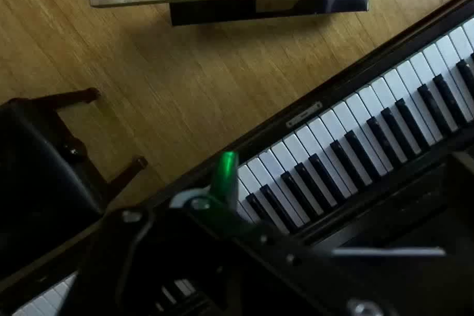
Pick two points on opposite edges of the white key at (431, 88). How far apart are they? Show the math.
Actual span ≈ 14.4 cm
Opposite edges: (415, 54), (453, 131)
Span in pixels = √((453 - 415)² + (131 - 54)²) = 86 px
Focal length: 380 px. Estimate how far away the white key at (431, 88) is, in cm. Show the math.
Distance = focal length · actual span / span in pixels = 380 · 14.4 / 86 = 63.6 cm
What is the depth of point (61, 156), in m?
0.901
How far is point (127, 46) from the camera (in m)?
1.306
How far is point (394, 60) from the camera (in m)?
0.606
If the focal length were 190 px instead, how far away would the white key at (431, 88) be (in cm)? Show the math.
Distance = focal length · actual span / span in pixels = 190 · 14.4 / 86 = 31.8 cm
